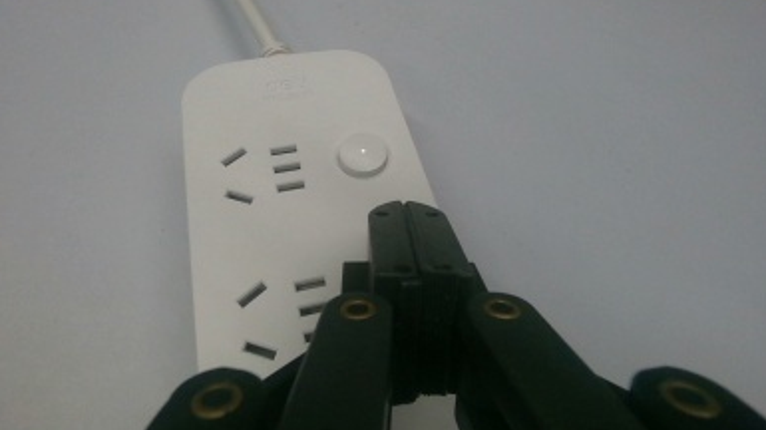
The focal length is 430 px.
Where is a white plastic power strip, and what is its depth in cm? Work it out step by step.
Position in the image: (303, 233)
Edges: (186, 179), (421, 163)
Size in the image = sqrt((421 - 186)^2 + (179 - 163)^2) = 236 px
True size ≈ 6.6 cm
Depth = focal length * true size / size in the image = 430 * 6.6 / 236 = 12.0 cm
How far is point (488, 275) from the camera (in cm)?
14.3
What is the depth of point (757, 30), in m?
0.219
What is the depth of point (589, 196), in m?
0.162
